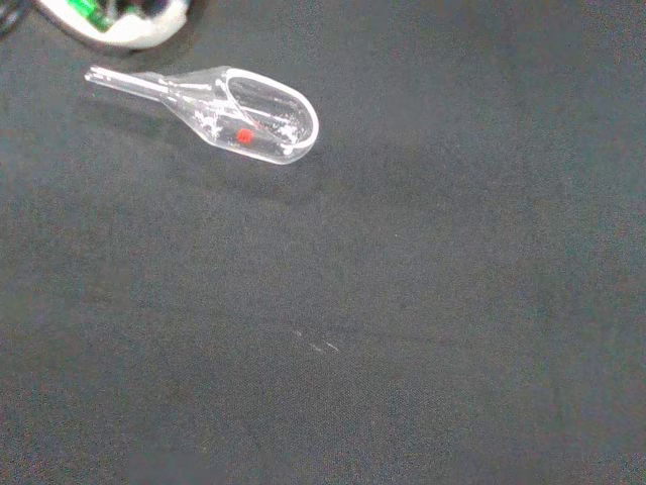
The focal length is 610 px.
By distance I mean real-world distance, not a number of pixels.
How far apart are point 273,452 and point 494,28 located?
0.948 ft

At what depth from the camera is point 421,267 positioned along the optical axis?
283mm

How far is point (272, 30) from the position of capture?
1.121ft

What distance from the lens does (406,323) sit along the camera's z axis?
0.266m

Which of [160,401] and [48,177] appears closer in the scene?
[160,401]

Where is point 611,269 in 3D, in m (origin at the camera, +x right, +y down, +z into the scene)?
(0.140, 0.013, 0.306)

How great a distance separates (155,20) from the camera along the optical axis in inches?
12.27

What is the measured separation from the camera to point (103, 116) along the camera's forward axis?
0.946 feet

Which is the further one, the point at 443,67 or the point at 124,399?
the point at 443,67

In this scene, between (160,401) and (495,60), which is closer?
(160,401)

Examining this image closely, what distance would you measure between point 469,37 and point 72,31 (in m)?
0.223

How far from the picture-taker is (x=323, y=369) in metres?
0.248

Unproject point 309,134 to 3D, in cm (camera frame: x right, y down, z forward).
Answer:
(-0.8, -5.2, 29.7)

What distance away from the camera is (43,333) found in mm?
232

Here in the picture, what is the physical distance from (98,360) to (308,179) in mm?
124

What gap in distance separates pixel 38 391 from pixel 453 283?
17.5cm

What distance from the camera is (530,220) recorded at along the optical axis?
0.311 m
